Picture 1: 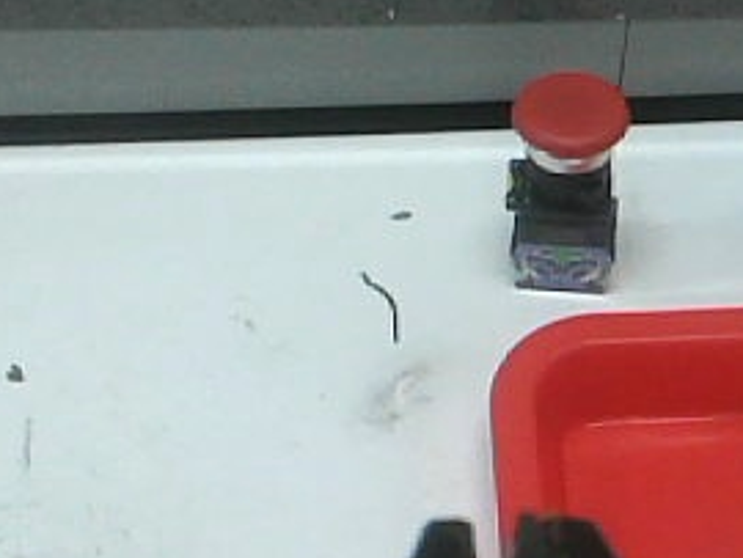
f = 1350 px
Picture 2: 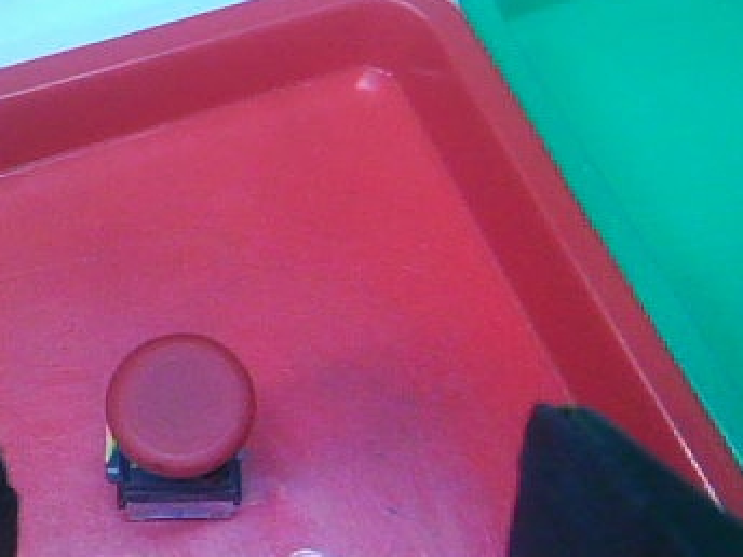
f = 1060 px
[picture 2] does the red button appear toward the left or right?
left

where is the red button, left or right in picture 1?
right

